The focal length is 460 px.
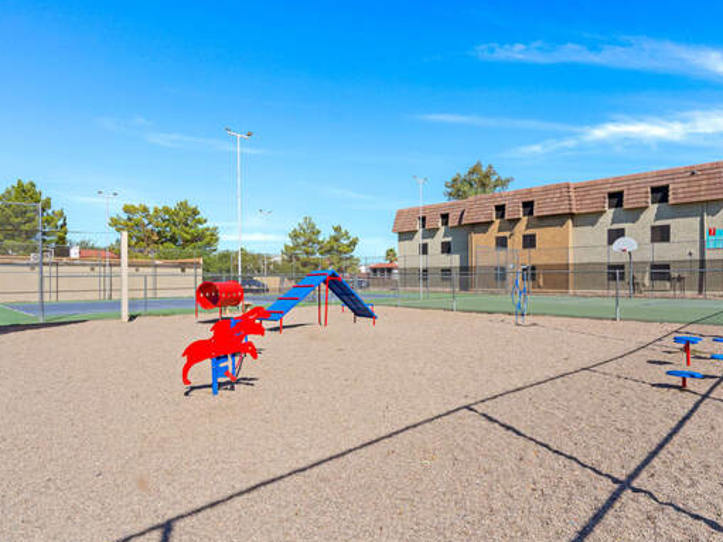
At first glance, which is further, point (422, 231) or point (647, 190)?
point (422, 231)

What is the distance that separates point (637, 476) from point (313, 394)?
439 cm

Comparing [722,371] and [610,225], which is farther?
[610,225]

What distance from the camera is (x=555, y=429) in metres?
5.00

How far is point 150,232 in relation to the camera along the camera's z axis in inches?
2012

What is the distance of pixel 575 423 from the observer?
5.15 m

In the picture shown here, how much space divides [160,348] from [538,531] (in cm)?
1034

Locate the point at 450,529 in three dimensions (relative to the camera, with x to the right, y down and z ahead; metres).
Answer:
(0.62, 1.80, 3.11)

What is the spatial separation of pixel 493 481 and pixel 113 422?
4.59m

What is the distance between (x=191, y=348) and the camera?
6.67 meters

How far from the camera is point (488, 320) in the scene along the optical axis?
55.8ft

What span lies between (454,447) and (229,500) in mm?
2200

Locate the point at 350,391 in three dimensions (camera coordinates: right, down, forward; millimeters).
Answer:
(-165, 1857, 7006)

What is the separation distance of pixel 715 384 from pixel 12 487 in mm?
8893

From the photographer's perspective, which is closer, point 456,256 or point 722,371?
point 722,371

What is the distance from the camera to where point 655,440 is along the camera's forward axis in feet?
15.0

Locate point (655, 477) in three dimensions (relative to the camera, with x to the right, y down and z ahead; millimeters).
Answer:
(2524, 1772, 3760)

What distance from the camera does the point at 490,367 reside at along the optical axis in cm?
857

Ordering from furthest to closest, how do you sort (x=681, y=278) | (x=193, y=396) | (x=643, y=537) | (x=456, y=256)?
1. (x=456, y=256)
2. (x=681, y=278)
3. (x=193, y=396)
4. (x=643, y=537)

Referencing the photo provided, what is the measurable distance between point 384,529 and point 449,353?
23.8ft

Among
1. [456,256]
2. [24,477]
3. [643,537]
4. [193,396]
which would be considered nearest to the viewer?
[643,537]

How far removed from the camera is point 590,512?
3.25 meters

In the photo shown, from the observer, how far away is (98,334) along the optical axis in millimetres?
14204
